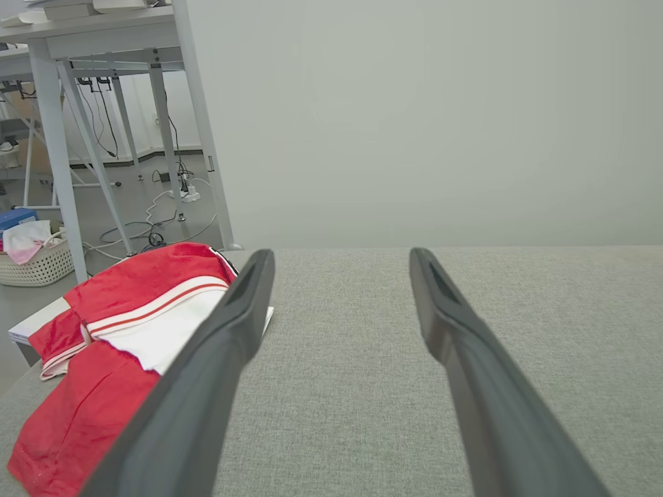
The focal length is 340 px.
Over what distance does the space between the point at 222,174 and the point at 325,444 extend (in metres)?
0.628

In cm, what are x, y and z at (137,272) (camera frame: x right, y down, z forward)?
(-20.2, 2.5, 34.5)

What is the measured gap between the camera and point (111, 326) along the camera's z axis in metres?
0.300

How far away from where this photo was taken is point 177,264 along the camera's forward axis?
0.344 metres

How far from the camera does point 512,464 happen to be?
53 millimetres

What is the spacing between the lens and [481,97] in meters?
0.603

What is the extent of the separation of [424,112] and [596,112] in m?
0.307

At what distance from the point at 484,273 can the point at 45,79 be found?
1.132 metres

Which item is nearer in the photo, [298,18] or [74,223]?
[298,18]

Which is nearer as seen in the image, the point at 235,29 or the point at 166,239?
the point at 235,29

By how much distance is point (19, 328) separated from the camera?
0.694 m

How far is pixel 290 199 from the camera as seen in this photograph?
2.447 feet

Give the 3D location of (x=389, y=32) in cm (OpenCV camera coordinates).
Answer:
(10.1, -37.8, 56.9)

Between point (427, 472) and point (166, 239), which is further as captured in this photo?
point (166, 239)

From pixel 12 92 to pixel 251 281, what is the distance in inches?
113.59

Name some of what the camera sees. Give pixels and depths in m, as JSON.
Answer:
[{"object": "laundry basket", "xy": [27, 259], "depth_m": 1.092}, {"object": "garment", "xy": [114, 345], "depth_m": 0.285}]

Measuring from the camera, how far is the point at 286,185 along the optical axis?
2.397 ft

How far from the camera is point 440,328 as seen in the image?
81mm
